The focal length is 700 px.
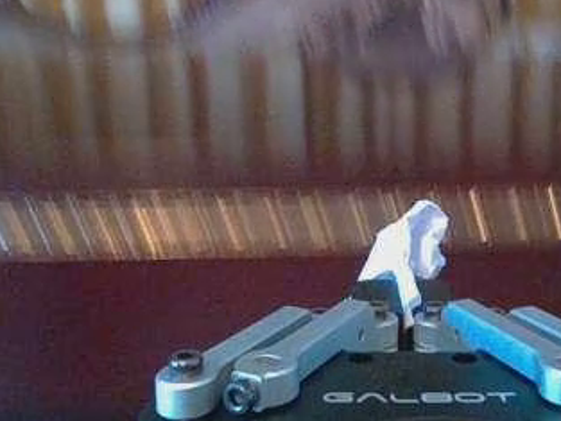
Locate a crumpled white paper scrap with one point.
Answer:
(407, 244)

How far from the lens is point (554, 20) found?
2429mm

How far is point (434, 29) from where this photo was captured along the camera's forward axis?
1619mm

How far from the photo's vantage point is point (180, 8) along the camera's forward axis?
95.55 inches

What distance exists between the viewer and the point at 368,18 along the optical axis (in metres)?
1.635

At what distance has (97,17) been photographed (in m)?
2.460

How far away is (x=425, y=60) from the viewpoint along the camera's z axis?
64.04 inches

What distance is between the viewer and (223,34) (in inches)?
74.17
